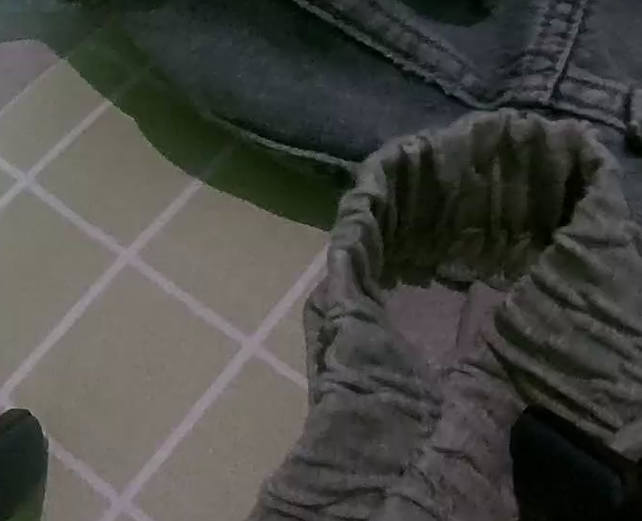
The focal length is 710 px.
Input: Tell me how far into the scene the spot at pixel column 132, row 244 sits, measured from the camera.
Output: 171 mm.
Input: For this image, determine the depth of the spot at pixel column 160, row 449.
Output: 149 mm.
Input: Depth of the spot at pixel column 10, row 11 from the viewer?
Output: 203 mm.
Input: camera to the spot at pixel column 629, row 303 distance pls
Output: 141 mm.
Input: What is the Euclidean distance between the spot at pixel column 629, row 303 and the spot at pixel column 299, row 406?
Output: 76 mm.
Input: i need the depth for the spot at pixel column 590, row 76
Output: 168 mm.
